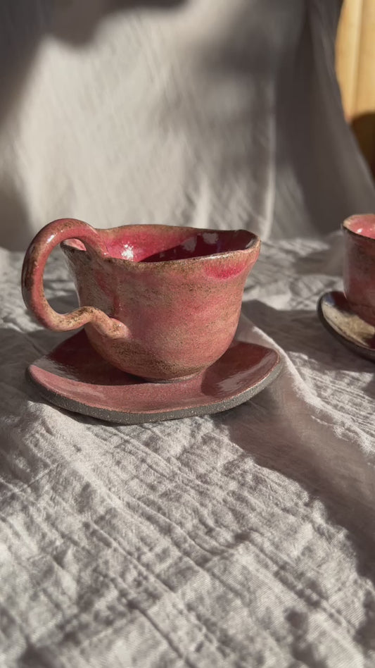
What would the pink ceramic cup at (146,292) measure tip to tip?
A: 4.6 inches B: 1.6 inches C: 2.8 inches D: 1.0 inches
A
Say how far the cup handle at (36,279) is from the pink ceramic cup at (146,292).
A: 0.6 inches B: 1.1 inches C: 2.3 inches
C
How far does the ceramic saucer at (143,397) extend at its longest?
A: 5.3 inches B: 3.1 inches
A
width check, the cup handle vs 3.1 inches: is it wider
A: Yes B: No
B
